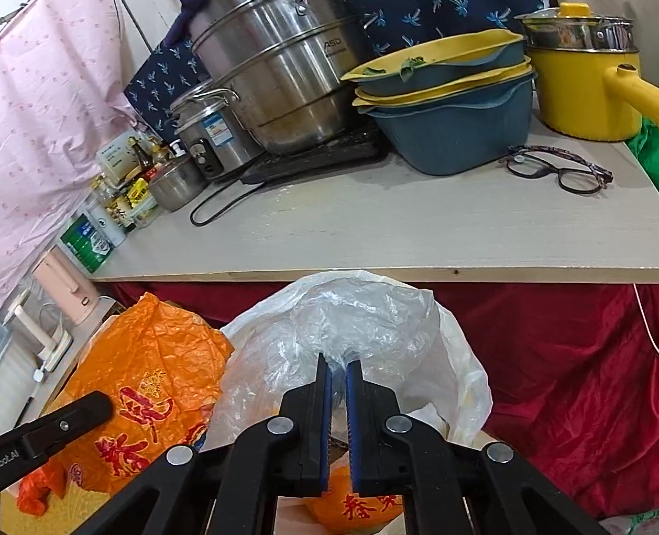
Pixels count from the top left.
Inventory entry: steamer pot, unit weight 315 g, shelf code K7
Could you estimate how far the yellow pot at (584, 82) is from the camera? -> Roughly 23.9 centimeters from the viewpoint.
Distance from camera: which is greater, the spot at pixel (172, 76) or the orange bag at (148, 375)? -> I'd go with the spot at pixel (172, 76).
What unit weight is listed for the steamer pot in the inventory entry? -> 315 g
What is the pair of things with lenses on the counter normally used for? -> They are glasses, normally worn to help someone see more clearly.
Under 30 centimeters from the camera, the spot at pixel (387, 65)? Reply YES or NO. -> NO
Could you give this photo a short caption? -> A gripper reaches toward a clear plastic bag below a kitchen counter crowded with cookware.
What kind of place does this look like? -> A cluttered home kitchen
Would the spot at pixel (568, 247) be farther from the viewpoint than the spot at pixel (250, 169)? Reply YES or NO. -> NO
